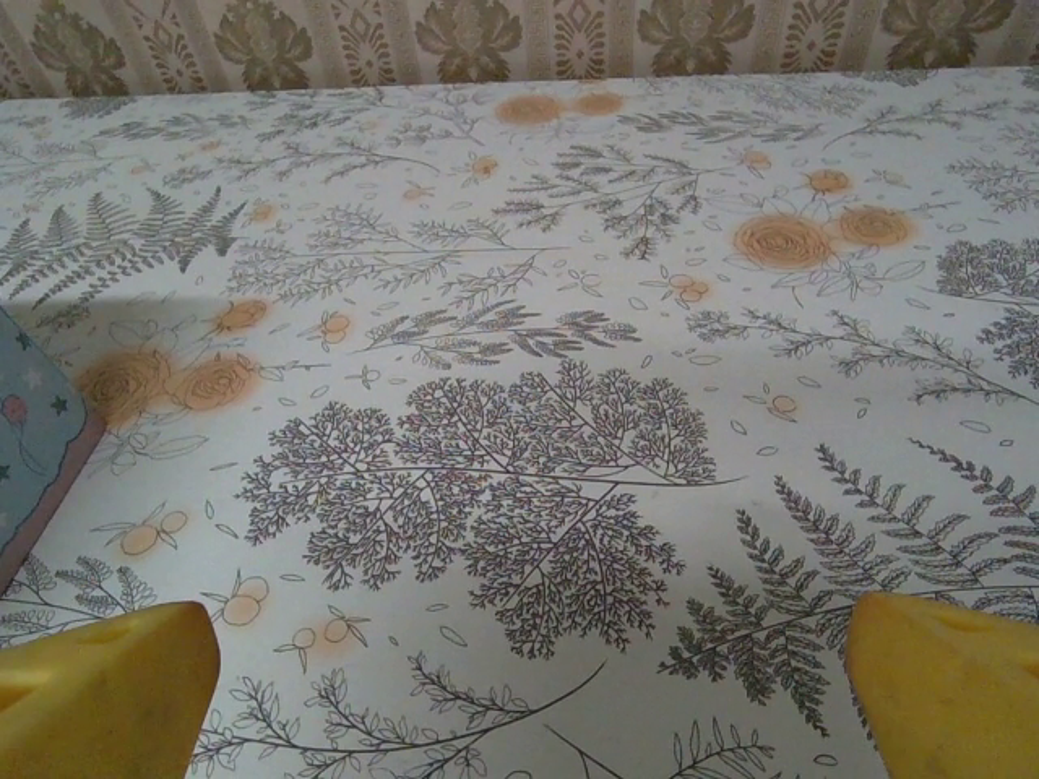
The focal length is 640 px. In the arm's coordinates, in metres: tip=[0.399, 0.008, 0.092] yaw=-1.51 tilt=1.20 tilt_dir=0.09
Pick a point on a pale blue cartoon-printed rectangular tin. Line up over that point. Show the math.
Pale blue cartoon-printed rectangular tin: at (49, 426)
Spot straight below the gripper: (557, 765)
Error right in the image ≈ -0.166 m
Error up in the image ≈ 0.101 m
Image right, in the arm's axes = (cos(yaw), sin(yaw)) = (cos(-1.51), sin(-1.51)) = (0.061, -0.998)
Image up, in the arm's axes = (-sin(yaw), cos(yaw)) = (0.998, 0.061)
Move = error right * image right + error up * image up = -0.166 * (0.061, -0.998) + 0.101 * (0.998, 0.061) = (0.091, 0.172) m
Target = tip + move = (0.399, 0.008) + (0.091, 0.172) = (0.490, 0.180) m
Length of the move = sqrt(0.091^2 + 0.172^2) = 0.195 m
Lined up to begin with (within 0.02 m)? 0.195 >= 0.02, so no
